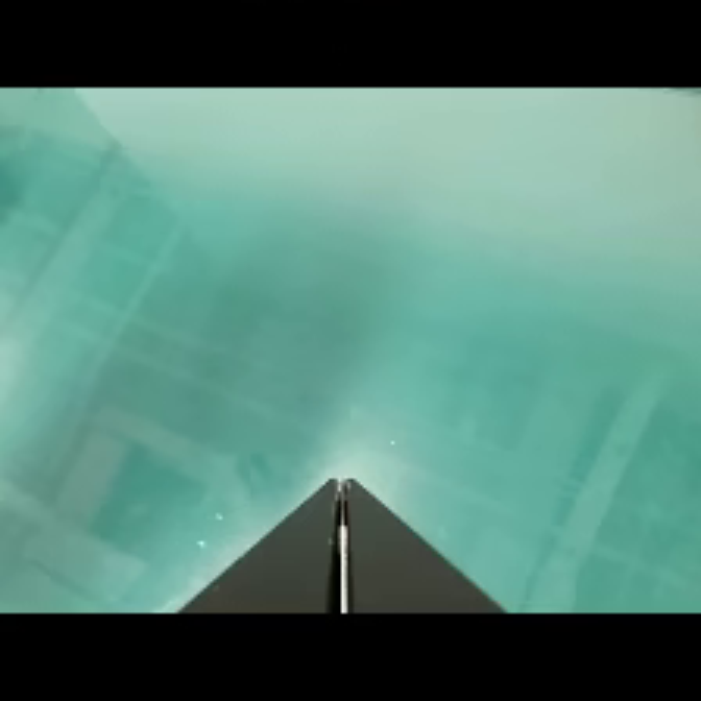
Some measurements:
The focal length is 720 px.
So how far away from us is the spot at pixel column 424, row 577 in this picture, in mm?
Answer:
About 115 millimeters
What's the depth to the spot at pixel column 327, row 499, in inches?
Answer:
About 6.1 inches
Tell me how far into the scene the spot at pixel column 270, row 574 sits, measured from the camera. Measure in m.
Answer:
About 0.117 meters
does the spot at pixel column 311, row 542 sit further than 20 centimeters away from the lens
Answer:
No
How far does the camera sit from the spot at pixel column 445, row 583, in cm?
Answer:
About 11.3 centimeters
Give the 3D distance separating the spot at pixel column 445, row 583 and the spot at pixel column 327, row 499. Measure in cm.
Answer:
About 4.5 centimeters
